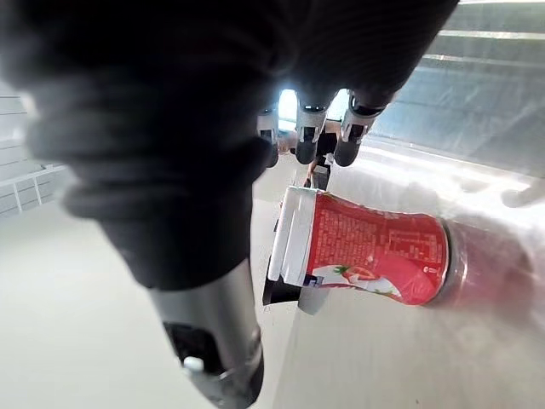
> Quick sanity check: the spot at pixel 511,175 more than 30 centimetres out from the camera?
no
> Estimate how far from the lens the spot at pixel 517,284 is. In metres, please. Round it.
0.13 metres
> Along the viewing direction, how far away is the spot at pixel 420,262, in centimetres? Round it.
16 centimetres
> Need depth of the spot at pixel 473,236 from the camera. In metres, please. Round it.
0.17 metres
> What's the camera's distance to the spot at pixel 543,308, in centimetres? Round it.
11 centimetres
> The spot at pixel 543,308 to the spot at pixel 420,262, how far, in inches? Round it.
2 inches
